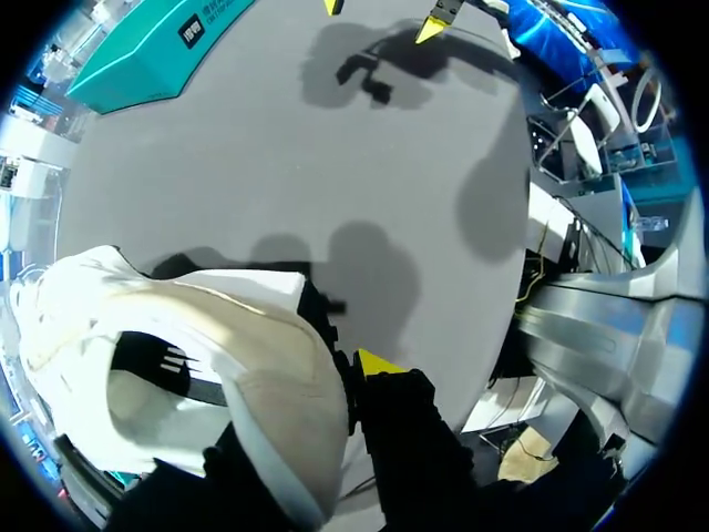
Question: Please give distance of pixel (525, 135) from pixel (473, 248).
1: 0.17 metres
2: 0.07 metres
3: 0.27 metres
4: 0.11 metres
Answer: 3

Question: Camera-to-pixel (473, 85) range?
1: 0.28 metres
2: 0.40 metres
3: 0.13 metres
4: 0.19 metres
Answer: 1

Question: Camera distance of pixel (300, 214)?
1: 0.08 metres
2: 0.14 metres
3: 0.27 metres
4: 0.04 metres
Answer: 3

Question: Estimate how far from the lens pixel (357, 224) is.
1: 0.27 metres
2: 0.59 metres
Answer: 1

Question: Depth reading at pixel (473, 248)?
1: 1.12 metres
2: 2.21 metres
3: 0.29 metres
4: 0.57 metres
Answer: 3

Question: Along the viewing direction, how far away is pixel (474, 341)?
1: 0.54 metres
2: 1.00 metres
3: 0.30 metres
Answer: 3

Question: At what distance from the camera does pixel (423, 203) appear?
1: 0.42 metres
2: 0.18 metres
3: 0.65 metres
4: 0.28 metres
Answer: 4

